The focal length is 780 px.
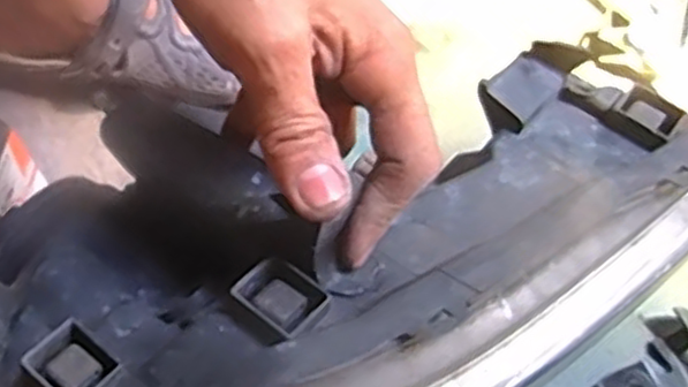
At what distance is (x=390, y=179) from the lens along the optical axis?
0.890ft

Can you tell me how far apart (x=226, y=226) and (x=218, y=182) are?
0.076ft

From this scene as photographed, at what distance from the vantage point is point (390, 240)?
30.5 centimetres

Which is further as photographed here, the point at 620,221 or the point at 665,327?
the point at 665,327

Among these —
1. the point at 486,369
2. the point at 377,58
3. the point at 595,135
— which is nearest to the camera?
the point at 377,58

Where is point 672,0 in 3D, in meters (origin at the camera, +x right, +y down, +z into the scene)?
(0.269, -0.158, 0.666)

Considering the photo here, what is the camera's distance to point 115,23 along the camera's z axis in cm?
53.1

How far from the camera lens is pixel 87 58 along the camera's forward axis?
1.756 ft

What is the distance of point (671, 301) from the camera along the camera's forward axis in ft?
1.763

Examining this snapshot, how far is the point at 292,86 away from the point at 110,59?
33.7cm

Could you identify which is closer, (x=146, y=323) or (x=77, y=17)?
(x=146, y=323)

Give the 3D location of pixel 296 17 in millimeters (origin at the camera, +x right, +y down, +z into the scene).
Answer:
(-15, -54, 240)

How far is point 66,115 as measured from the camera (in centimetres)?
58.3

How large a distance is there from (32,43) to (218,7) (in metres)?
0.352

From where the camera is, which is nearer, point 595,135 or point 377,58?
point 377,58

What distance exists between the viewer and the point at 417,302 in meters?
0.274

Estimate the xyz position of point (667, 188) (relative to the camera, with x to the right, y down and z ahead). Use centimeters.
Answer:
(13.6, -0.2, 33.9)

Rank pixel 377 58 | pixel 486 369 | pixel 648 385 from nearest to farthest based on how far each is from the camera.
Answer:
pixel 377 58
pixel 486 369
pixel 648 385

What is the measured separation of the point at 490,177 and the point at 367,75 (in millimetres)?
90

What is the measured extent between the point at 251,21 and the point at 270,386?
4.61 inches

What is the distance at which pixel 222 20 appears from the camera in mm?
238

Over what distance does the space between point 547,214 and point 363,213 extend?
8.7 cm

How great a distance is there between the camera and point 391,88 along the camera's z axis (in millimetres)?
265
